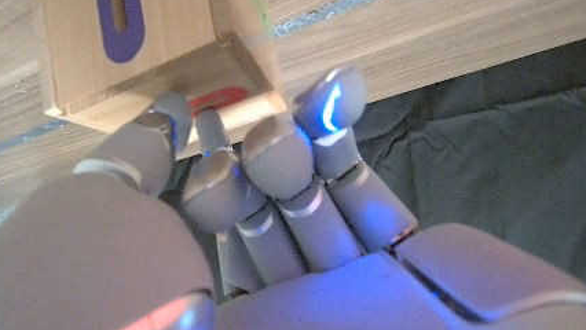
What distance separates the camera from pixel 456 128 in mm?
523

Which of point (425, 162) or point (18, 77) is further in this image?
point (425, 162)

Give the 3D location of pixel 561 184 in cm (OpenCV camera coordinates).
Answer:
(38.2, 3.2, 50.2)

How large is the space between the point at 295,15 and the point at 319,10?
2.0 centimetres

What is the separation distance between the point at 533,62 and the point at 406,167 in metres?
0.21

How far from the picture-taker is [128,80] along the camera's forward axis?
11.2 cm

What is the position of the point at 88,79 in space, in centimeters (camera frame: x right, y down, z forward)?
(-8.0, -3.1, 11.4)

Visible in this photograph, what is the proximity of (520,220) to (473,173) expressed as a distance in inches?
3.53

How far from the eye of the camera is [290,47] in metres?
0.31

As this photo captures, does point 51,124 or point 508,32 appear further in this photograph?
point 508,32

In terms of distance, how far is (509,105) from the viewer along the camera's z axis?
517 millimetres

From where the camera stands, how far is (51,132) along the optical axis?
1.081 feet

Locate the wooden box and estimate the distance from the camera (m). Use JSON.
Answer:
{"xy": [140, 30], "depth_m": 0.111}

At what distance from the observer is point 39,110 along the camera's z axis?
11.10 inches

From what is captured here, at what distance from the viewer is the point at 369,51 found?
1.173 feet

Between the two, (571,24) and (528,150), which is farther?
(528,150)

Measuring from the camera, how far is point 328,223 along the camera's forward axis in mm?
93

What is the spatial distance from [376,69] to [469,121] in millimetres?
208
